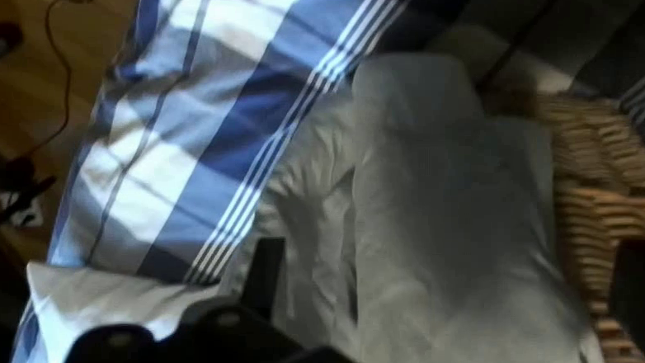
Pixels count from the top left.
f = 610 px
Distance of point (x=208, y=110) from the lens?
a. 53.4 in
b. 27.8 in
b.
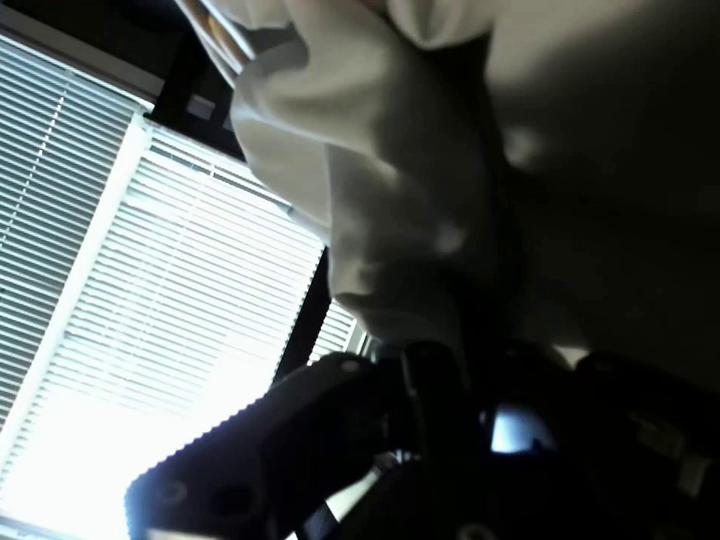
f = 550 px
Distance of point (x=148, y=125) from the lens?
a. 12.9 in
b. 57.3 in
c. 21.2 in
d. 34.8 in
b.
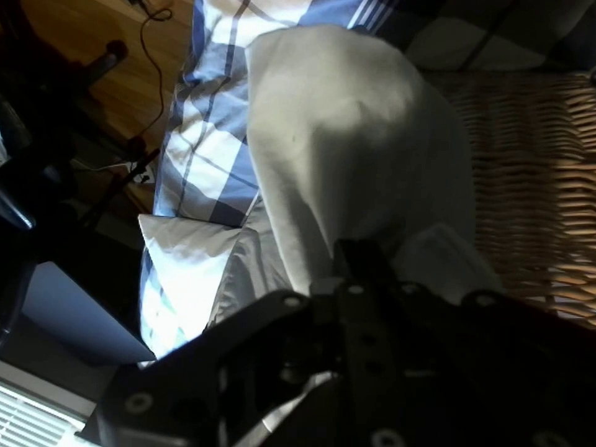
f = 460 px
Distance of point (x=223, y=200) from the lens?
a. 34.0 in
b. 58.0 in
a.
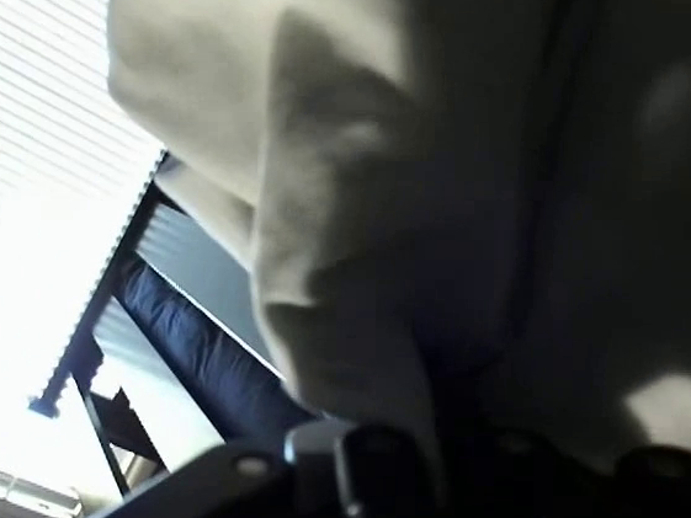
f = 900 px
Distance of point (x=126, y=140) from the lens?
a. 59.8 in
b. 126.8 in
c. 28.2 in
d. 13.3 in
a.
